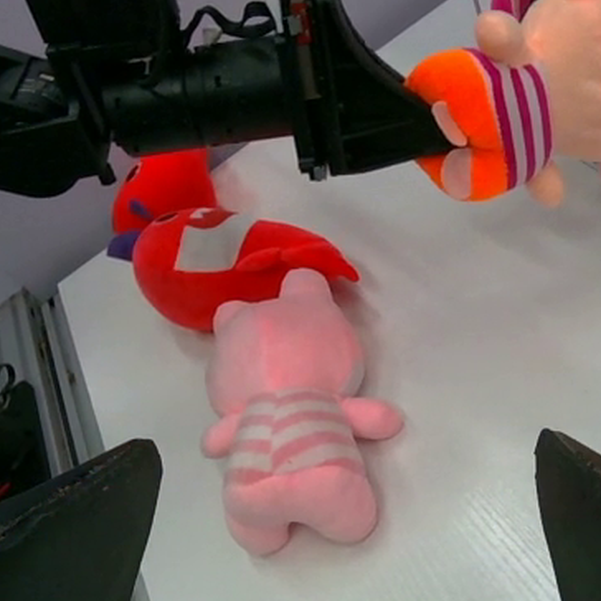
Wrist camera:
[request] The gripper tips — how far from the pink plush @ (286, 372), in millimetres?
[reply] 280
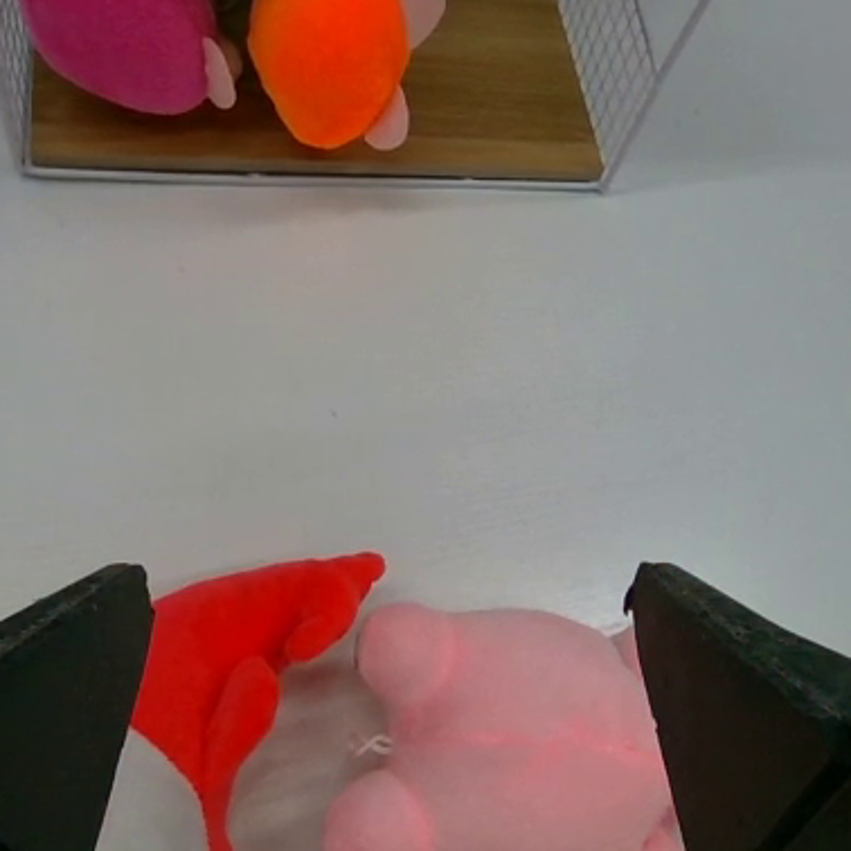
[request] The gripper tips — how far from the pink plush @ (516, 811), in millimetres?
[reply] 155
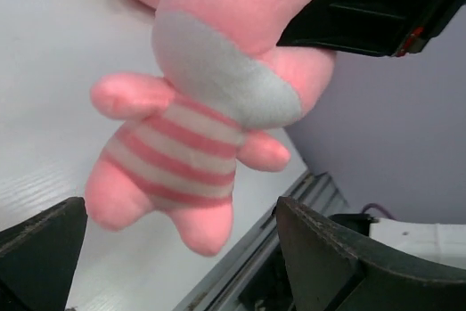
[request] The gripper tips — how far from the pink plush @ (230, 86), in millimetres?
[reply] 70
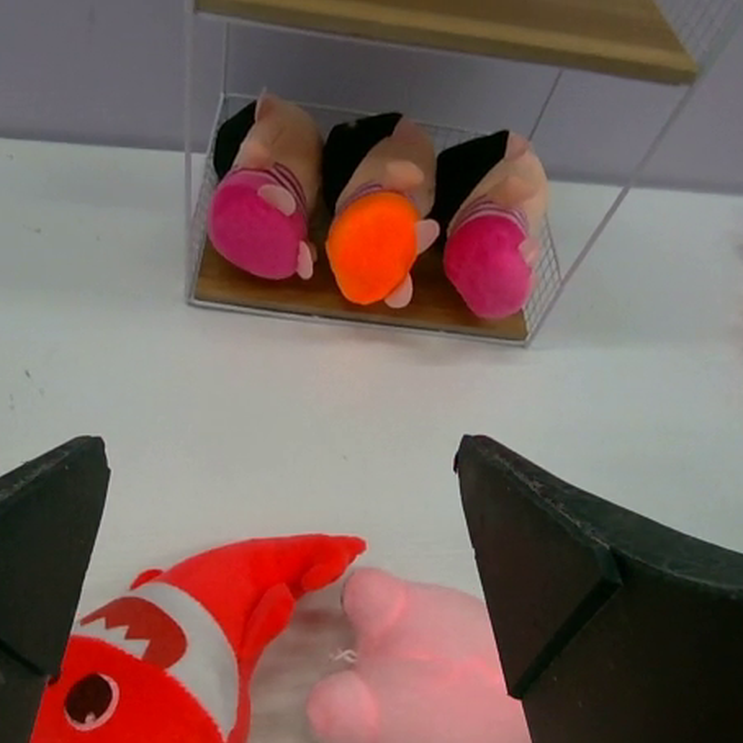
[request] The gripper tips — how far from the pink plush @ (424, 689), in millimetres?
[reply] 219
